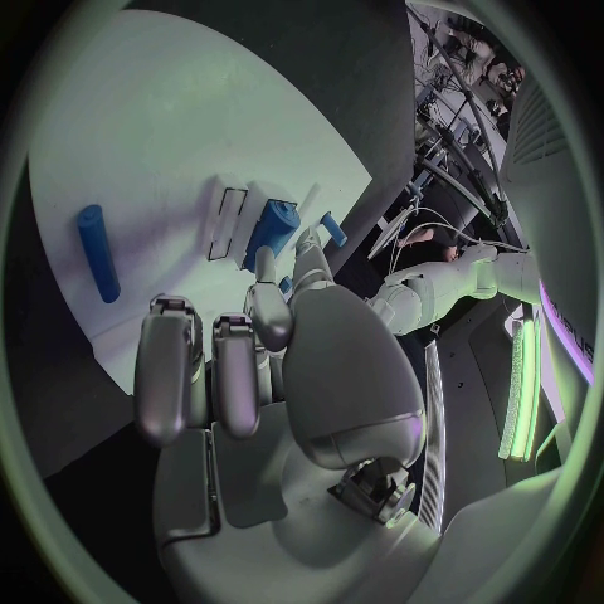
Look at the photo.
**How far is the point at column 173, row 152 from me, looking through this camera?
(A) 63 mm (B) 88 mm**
(A)

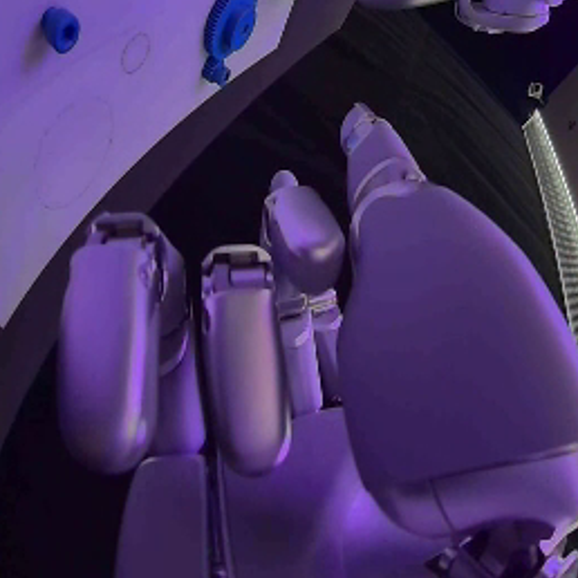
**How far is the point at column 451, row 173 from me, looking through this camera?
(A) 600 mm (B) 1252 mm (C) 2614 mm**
(B)

